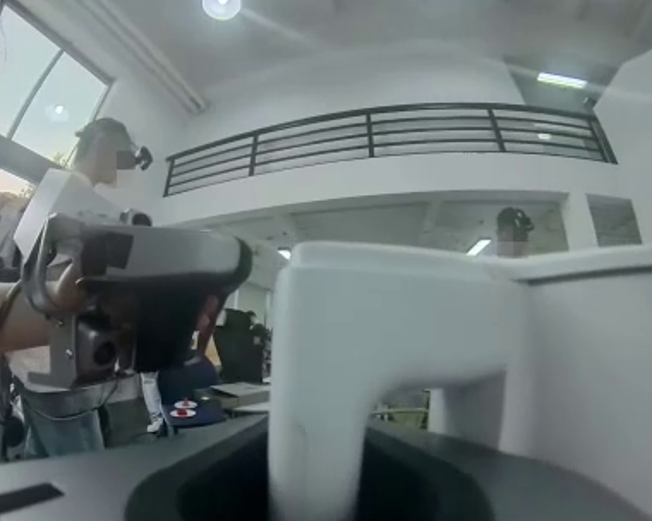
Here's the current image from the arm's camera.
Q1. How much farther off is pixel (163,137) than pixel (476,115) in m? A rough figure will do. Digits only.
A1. 0.9

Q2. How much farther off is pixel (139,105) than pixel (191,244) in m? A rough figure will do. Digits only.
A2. 2.9

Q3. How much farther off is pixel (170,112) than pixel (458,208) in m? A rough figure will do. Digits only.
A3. 0.6

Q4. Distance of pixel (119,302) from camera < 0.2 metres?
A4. Yes

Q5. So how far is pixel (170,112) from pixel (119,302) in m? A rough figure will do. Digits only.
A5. 4.7

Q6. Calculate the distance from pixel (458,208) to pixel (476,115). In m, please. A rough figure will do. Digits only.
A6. 1.1

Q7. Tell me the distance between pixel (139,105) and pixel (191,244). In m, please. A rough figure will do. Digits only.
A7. 4.4

